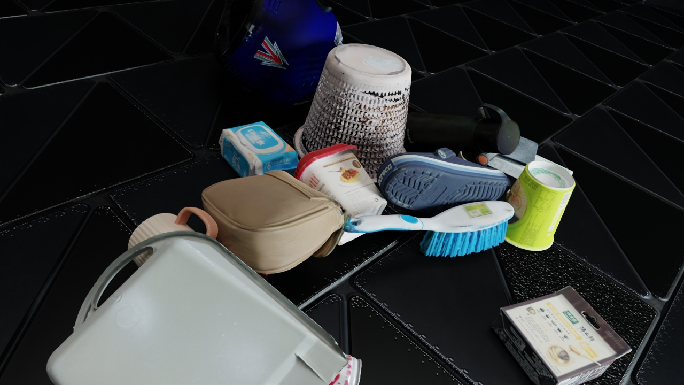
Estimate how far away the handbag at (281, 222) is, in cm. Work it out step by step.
Opposite edges: (203, 209), (341, 209)
Actual size across the view: about 18.5 cm
Size in the image = 341 - 203 = 138 px
Focal length: about 490 px
Distance = focal length * actual size / size in the image = 490 * 18.5 / 138 = 65.7 cm
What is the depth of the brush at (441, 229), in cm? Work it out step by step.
Opposite edges: (344, 230), (513, 210)
Actual size across the view: about 25.5 cm
Size in the image = sqrt((513 - 344)^2 + (230 - 210)^2) = 170 px
Distance = focal length * actual size / size in the image = 490 * 25.5 / 170 = 73.5 cm
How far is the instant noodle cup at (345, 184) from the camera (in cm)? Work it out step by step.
Opposite edges: (303, 156), (381, 213)
Actual size across the view: about 15.1 cm
Size in the image = sqrt((381 - 303)^2 + (213 - 156)^2) = 97 px
Distance = focal length * actual size / size in the image = 490 * 15.1 / 97 = 76.3 cm
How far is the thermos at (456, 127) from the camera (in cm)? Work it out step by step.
Opposite edges: (406, 125), (519, 130)
Actual size across the view: about 21.1 cm
Size in the image = sqrt((519 - 406)^2 + (130 - 125)^2) = 113 px
Distance = focal length * actual size / size in the image = 490 * 21.1 / 113 = 91.5 cm
